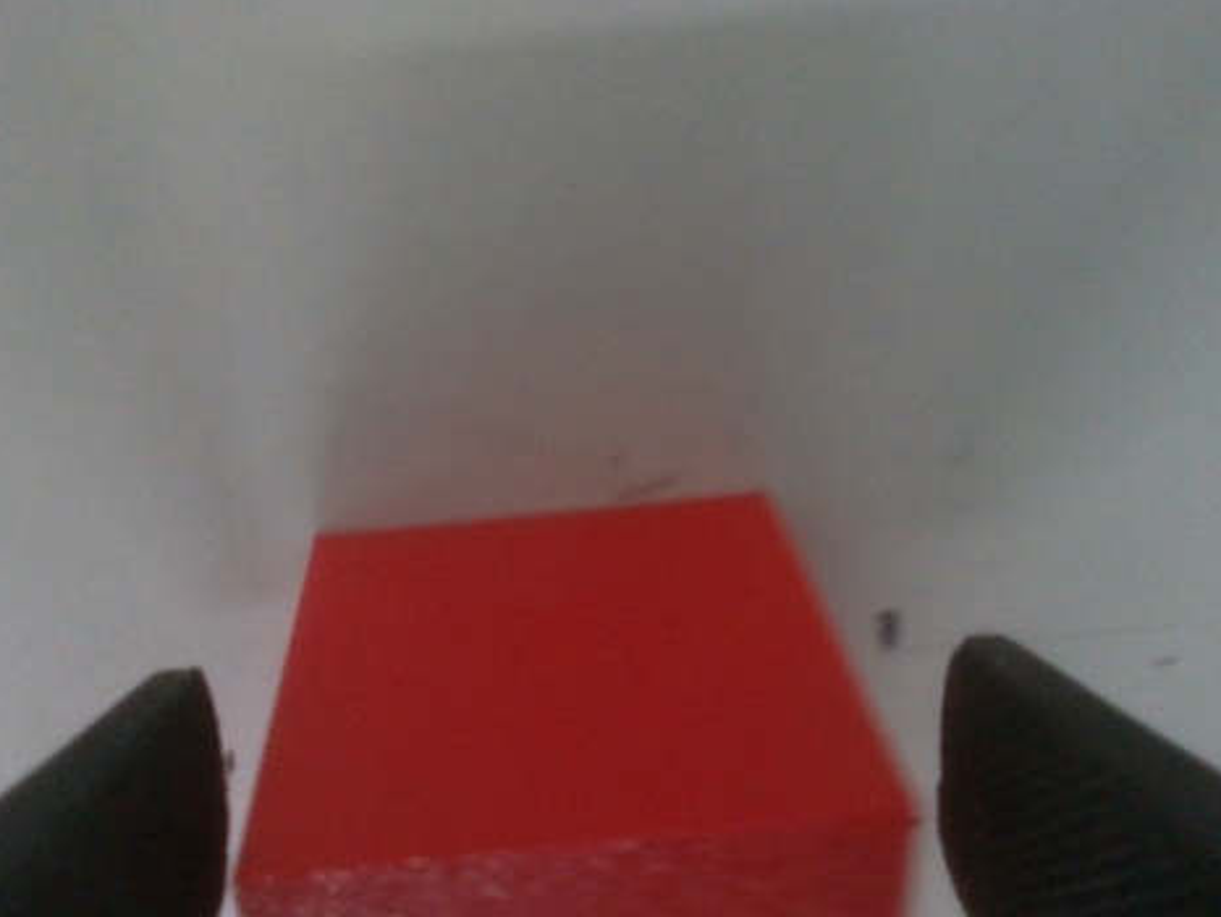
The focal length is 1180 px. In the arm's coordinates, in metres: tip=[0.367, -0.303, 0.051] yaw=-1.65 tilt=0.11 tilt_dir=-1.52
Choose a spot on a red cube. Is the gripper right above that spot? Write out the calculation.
Red cube: at (569, 695)
Spot straight below the gripper: (605, 736)
Offset right in the image ≈ -0.005 m
Offset up in the image ≈ 0.011 m
Image right, in the arm's axes = (cos(yaw), sin(yaw)) = (cos(-1.65), sin(-1.65)) = (-0.079, -0.997)
Image up, in the arm's axes = (-sin(yaw), cos(yaw)) = (0.997, -0.079)
Move = offset right × image right + offset up × image up = -0.005 × (-0.079, -0.997) + 0.011 × (0.997, -0.079) = (0.011, 0.004) m
Goal = tip + move = (0.367, -0.303) + (0.011, 0.004) = (0.378, -0.299) m
Length of the move = √(0.011² + 0.004²) = 0.012 m
Lined up (within 0.02 m)? 0.012 < 0.02, so yes
